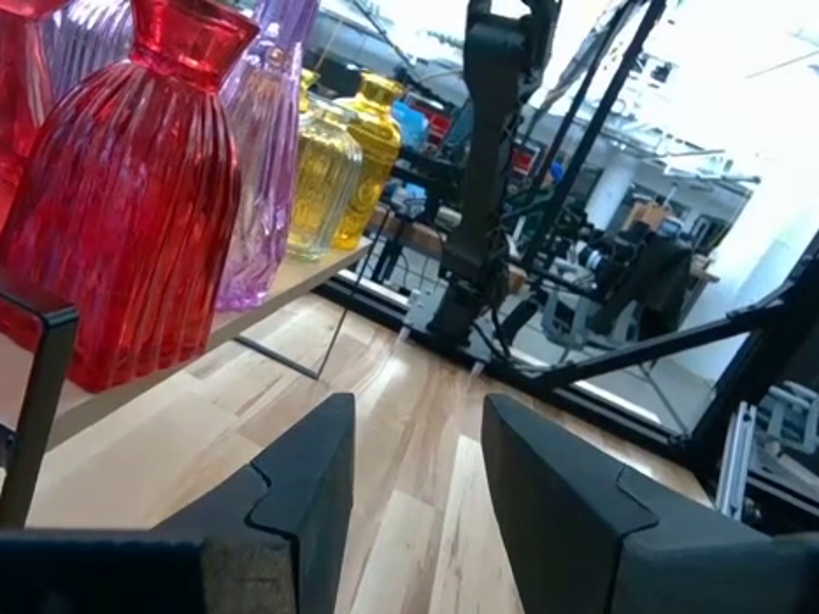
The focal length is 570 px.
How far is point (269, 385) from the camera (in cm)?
51.0
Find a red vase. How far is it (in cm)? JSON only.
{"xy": [116, 234], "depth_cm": 15.7}
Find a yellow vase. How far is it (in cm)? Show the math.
Location: (374, 128)
Edge pixels: (362, 233), (372, 73)
Apparent size = sqrt((372 - 362)^2 + (233 - 73)^2) = 160 px
Real size ≈ 11.6 cm
Depth = focal length * real size / apparent size = 570 * 11.6 / 160 = 41.3 cm
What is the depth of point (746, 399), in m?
0.706
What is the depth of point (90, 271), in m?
0.158
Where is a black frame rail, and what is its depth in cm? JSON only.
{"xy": [11, 446], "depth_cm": 13.7}
